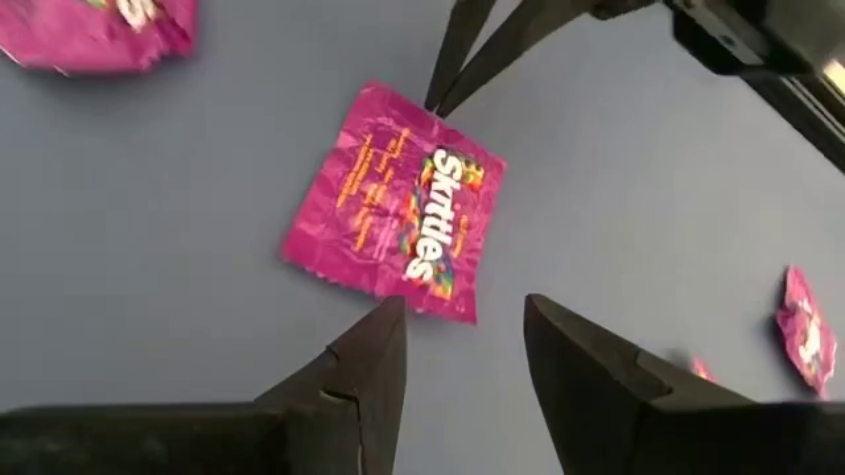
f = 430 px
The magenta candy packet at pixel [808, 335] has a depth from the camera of 301 millimeters.
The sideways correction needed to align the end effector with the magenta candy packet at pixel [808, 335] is 261 millimeters right.
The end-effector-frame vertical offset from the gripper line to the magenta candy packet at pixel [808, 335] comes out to 115 millimeters down.
